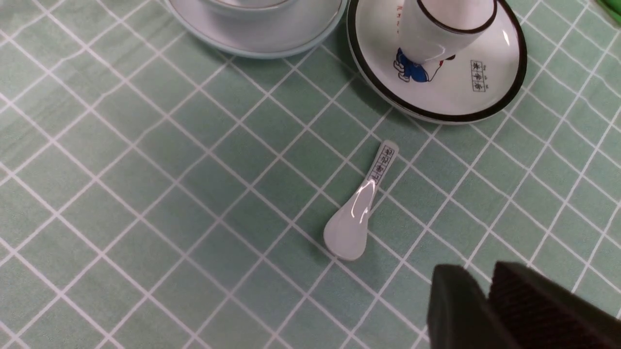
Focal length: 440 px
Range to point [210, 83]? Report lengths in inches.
around 15.9 in

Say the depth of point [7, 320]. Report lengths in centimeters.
around 31.7 cm

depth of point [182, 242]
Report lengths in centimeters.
around 35.7 cm

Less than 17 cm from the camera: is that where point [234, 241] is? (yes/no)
no

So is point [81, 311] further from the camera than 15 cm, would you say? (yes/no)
yes

